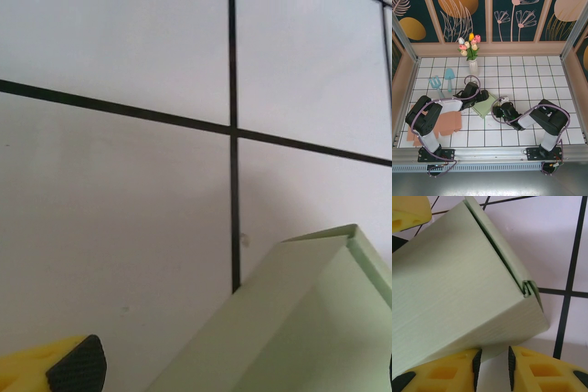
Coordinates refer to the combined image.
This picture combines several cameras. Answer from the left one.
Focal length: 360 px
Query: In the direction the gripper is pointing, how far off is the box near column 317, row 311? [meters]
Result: 0.011 meters.
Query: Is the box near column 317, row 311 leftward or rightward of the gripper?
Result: Right.
